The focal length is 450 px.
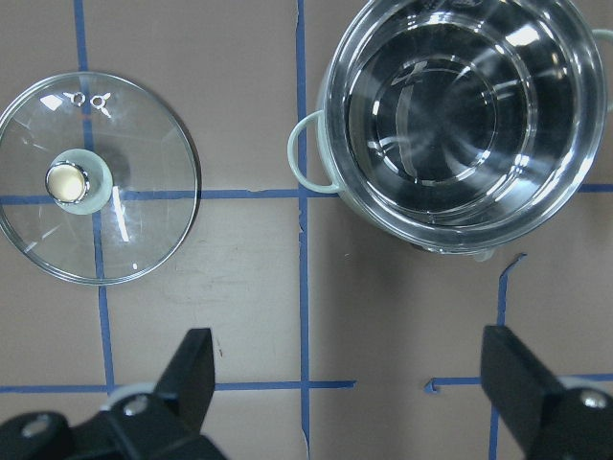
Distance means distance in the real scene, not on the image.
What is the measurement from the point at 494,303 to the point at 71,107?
0.522m

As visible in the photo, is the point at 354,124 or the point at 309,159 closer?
the point at 354,124

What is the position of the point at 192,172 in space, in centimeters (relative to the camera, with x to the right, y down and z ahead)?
(-13.3, -6.1, 49.3)

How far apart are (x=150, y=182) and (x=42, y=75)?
159 millimetres

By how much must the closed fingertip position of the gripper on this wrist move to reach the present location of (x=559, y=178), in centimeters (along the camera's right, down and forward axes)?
(19.8, -8.1, 22.3)

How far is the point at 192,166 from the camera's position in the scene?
0.489 metres

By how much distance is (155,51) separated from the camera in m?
0.475

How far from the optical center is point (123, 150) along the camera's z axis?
486mm

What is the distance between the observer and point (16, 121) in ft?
1.562

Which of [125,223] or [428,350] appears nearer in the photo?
[125,223]

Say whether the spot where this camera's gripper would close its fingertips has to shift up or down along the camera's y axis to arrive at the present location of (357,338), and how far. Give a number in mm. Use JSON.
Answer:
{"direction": "down", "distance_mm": 91}

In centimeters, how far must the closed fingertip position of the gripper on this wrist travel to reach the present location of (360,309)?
37.2

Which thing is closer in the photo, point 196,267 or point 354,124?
point 354,124

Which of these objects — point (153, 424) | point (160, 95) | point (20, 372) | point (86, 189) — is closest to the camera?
point (153, 424)

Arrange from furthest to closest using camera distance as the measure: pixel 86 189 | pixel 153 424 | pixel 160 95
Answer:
pixel 160 95 → pixel 86 189 → pixel 153 424

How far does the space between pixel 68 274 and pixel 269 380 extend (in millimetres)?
260

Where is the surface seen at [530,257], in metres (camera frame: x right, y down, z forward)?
(0.251, 0.033, 0.520)

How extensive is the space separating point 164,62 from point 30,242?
248 millimetres

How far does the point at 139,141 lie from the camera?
1.594 ft

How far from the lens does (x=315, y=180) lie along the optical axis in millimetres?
498

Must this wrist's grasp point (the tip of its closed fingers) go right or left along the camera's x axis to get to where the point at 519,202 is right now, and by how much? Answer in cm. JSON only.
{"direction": "right", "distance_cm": 17.3}

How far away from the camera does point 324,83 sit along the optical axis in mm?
387

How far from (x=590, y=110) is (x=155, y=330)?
490mm

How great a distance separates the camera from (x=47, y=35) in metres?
0.470

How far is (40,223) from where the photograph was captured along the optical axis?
0.493 metres

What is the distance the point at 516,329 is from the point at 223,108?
1.391ft

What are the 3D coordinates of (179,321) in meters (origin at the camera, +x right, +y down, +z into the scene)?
(-0.156, 0.108, 0.520)
